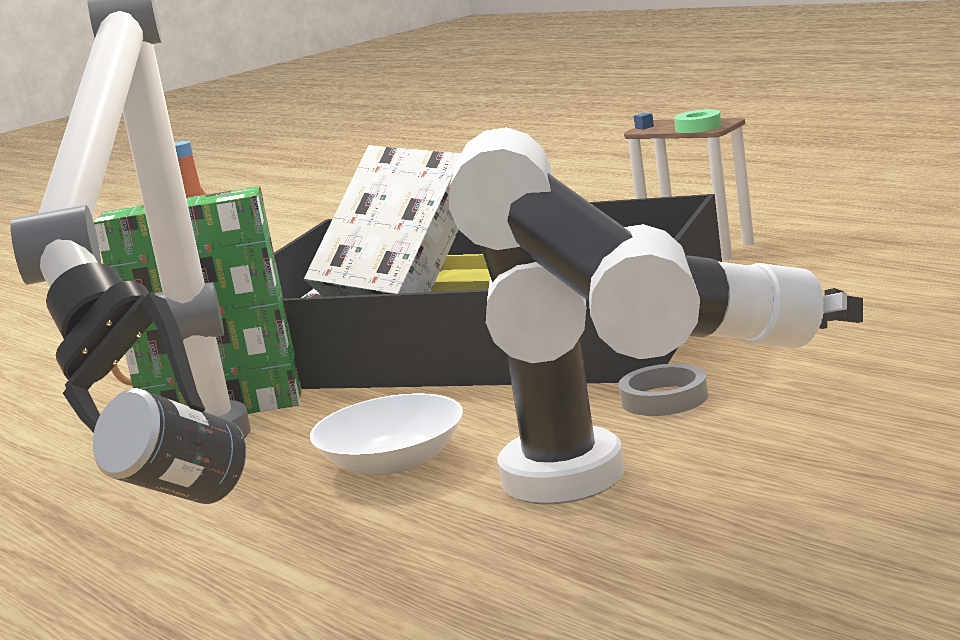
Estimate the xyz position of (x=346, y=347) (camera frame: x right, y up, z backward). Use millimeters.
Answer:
(-167, -34, -1902)

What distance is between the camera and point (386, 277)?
75.63 inches

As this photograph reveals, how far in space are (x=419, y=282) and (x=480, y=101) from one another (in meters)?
2.01

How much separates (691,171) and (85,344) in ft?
5.40

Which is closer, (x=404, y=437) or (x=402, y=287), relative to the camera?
(x=404, y=437)

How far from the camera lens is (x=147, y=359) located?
1.86 metres

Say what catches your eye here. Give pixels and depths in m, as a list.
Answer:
- box (388, 226): 1.964 m

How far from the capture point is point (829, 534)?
134.6 centimetres

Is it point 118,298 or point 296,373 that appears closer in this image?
point 118,298

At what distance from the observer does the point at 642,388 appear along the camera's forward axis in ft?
5.73

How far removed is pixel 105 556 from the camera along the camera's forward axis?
1543 millimetres

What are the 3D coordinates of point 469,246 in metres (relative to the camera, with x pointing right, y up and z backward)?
(-0.015, 0.108, -2.235)

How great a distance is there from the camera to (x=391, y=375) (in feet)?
6.21

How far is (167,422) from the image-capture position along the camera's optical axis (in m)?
1.20

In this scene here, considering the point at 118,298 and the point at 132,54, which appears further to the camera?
the point at 132,54

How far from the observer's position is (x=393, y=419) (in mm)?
1727

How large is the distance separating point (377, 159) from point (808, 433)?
2.454ft

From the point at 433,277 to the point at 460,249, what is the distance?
0.30 m
